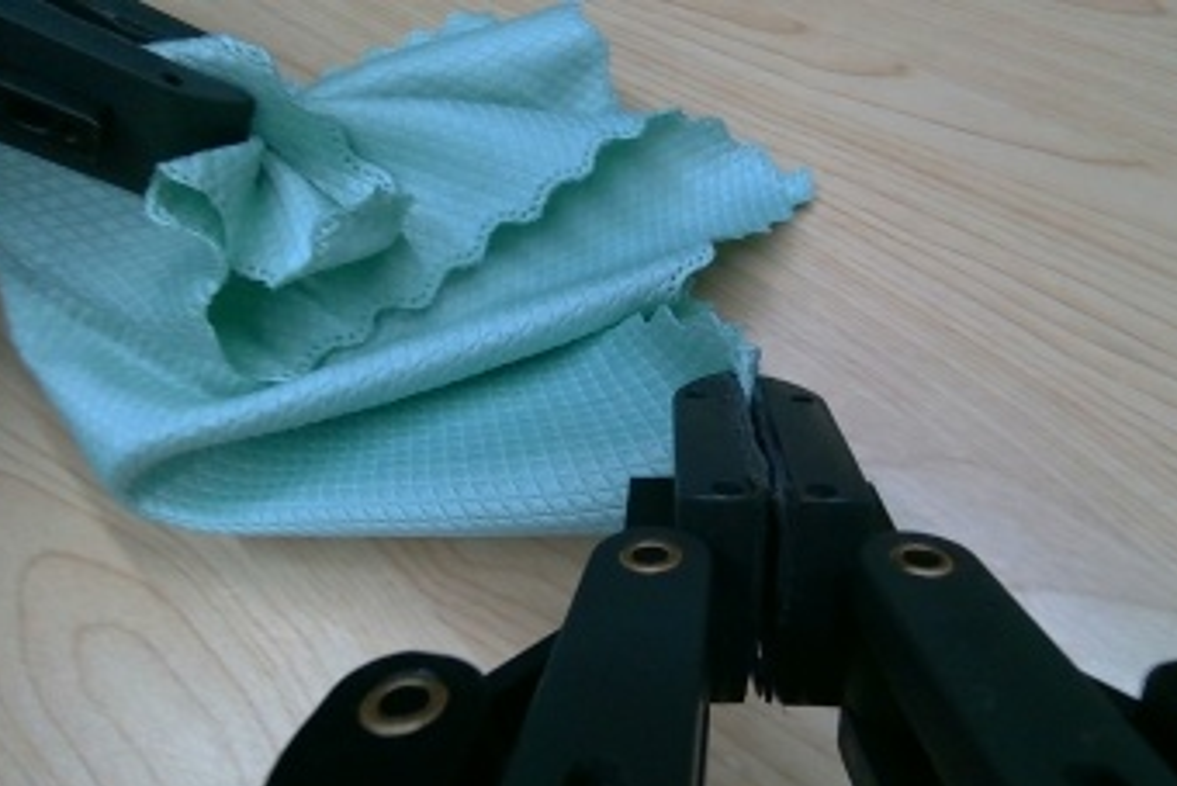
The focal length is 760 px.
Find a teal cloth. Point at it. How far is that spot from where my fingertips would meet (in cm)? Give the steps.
Where the fingertips would meet: pixel (740, 459), depth ≈ 11.2 cm
Teal cloth: pixel (368, 337), depth ≈ 15.6 cm
Ahead = object depth - fingertip depth = 15.6 - 11.2 = 4.4 cm
Right of the fingertips ≈ -7.4 cm
Down from the fingertips ≈ -2.3 cm
Total distance = √(ahead² + right² + down²) = √(4.4² + (-7.4)² + (-2.3)²) = 8.9 cm
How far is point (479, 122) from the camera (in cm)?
15.9
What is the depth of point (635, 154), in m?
0.165
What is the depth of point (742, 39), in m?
0.215
